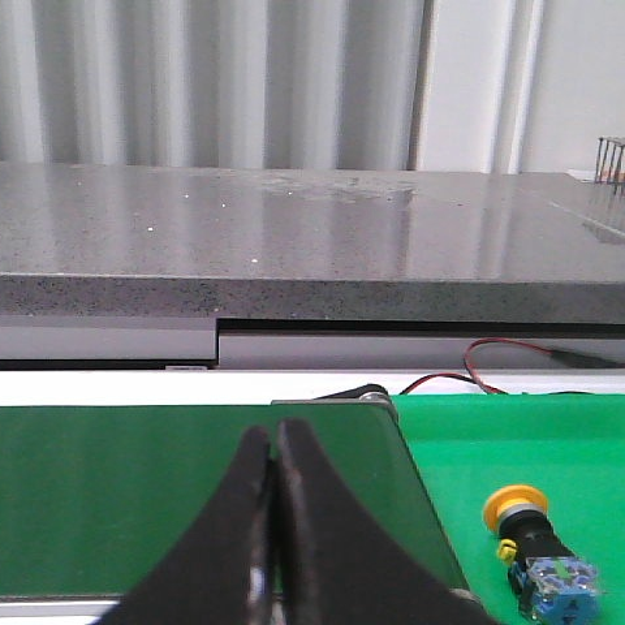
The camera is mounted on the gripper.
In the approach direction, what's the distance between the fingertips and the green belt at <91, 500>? About 16.2 cm
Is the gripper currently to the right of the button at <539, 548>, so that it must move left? No
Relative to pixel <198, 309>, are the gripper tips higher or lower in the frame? Lower
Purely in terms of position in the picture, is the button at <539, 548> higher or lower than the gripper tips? Lower
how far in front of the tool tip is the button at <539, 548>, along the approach About 17.8 cm
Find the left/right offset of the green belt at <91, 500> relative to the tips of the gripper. Left 9.0 cm
